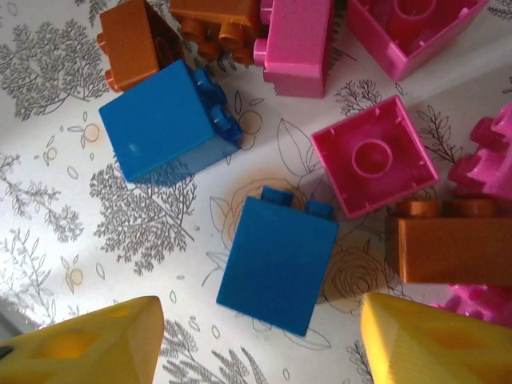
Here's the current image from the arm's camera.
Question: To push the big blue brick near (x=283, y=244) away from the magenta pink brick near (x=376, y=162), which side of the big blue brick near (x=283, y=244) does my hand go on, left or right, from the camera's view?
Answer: right

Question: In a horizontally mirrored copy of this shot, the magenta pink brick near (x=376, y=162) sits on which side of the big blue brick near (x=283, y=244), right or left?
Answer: left

